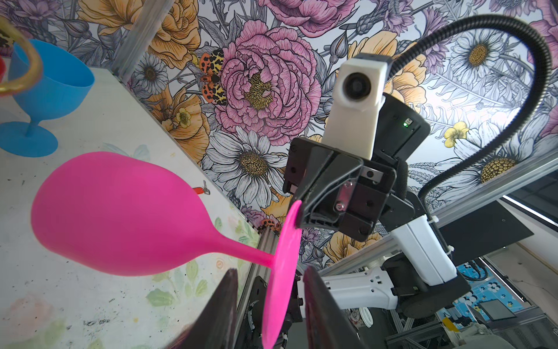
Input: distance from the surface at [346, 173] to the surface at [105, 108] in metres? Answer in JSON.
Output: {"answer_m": 0.648}
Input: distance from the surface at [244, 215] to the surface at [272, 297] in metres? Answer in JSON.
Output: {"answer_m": 0.712}
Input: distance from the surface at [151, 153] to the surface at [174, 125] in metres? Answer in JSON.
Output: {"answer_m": 0.201}
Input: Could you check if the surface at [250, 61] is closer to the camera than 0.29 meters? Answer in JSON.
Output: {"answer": false}
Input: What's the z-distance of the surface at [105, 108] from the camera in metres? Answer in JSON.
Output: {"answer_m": 0.527}
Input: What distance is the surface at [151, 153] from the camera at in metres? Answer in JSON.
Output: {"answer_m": 0.555}
